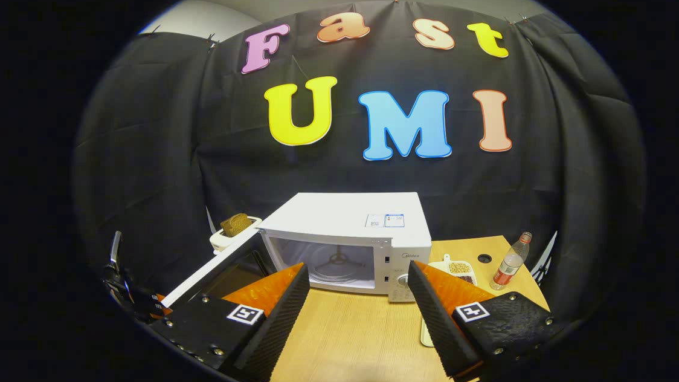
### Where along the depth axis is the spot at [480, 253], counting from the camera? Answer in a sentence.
The camera is separated from the spot at [480, 253] by 515mm.

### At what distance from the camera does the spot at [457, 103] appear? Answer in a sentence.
In this image, the depth of the spot at [457, 103] is roughly 567mm.

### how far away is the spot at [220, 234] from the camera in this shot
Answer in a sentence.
In camera coordinates, the spot at [220, 234] has a depth of 560mm.

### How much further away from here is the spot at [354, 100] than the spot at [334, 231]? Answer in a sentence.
In this image, the spot at [354, 100] is behind the spot at [334, 231] by roughly 246mm.

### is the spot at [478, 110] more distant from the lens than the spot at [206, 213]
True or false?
False

